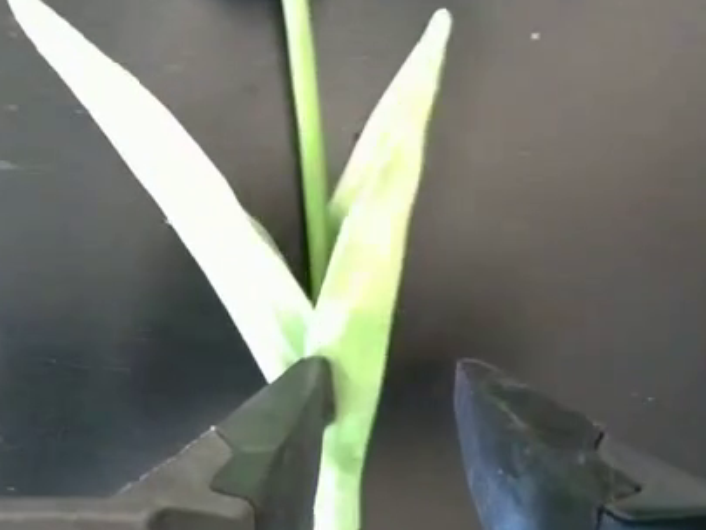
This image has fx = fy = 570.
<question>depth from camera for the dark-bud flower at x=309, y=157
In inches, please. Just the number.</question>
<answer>4.0</answer>
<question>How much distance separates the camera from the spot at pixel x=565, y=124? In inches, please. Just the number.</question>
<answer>4.4</answer>
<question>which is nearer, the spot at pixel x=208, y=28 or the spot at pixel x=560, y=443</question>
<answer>spot at pixel x=560, y=443</answer>
